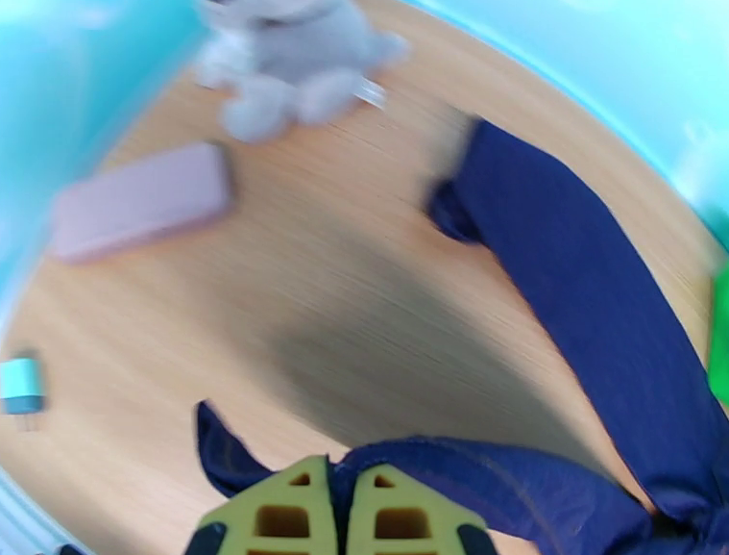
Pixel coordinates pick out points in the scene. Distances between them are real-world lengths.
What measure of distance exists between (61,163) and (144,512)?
35.0 cm

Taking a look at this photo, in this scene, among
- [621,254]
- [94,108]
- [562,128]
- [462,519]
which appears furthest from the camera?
[562,128]

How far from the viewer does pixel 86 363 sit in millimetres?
262

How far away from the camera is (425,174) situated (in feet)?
1.197

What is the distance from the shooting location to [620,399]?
341mm

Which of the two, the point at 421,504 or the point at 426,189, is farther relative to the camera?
the point at 426,189

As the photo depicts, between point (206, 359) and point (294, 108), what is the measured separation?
22.2 cm

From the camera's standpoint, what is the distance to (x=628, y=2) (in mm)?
304

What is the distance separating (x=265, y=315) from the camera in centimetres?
30.3

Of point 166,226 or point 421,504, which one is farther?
point 166,226

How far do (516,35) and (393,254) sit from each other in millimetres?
384

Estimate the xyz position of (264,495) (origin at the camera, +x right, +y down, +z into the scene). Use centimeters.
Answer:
(-1.9, 4.3, 7.0)

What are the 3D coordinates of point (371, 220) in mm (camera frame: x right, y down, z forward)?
(6, -48, 341)

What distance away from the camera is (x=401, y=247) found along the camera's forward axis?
1.115 ft

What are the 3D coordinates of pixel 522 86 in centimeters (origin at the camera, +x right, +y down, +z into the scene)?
(20.0, -23.9, 43.4)

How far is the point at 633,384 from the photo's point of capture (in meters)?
0.348

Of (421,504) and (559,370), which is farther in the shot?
(559,370)

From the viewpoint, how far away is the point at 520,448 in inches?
12.15

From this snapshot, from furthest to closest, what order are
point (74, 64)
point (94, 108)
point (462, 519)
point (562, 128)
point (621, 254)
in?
point (562, 128)
point (621, 254)
point (94, 108)
point (74, 64)
point (462, 519)

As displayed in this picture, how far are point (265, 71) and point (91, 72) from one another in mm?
209

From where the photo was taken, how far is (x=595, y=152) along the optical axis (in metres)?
0.431

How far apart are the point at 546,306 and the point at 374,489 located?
32.2 cm

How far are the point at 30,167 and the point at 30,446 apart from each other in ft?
0.866
